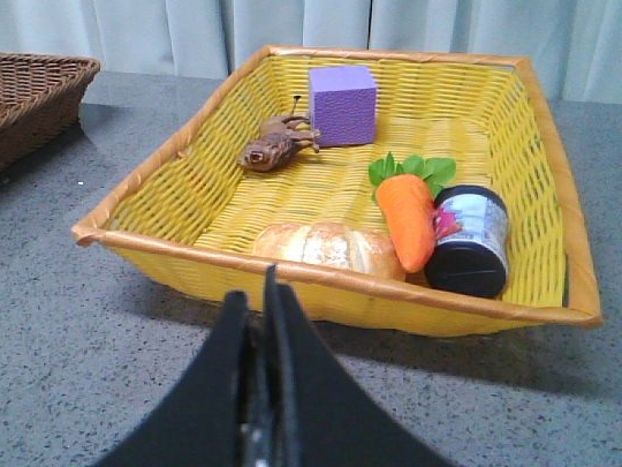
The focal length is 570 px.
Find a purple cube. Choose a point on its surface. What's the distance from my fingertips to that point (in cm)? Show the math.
Where the fingertips would meet: at (264, 332), depth ≈ 11.7 cm
Purple cube: at (343, 89), depth ≈ 53.5 cm
Ahead = object depth − fingertip depth = 53.5 − 11.7 = 41.8 cm
Right of the fingertips ≈ 8.6 cm
Down from the fingertips ≈ -11.4 cm
Straight-line distance = √(ahead² + right² + down²) = √(41.8² + 8.6² + (-11.4)²) = 44.2 cm
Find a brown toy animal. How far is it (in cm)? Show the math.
Pixel: (280, 141)
Edge pixels: (241, 155), (305, 130)
Size in pixels = √((305 − 241)² + (155 − 130)²) = 69 px
Real size ≈ 6.6 cm
Distance = focal length × real size ÷ size in pixels = 570 × 6.6 ÷ 69 = 54.5 cm
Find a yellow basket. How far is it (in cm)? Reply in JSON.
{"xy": [186, 218], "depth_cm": 43.8}
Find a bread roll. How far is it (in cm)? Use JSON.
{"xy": [326, 242], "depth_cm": 33.1}
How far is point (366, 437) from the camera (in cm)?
6.6
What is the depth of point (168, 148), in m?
0.46
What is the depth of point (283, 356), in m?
0.09
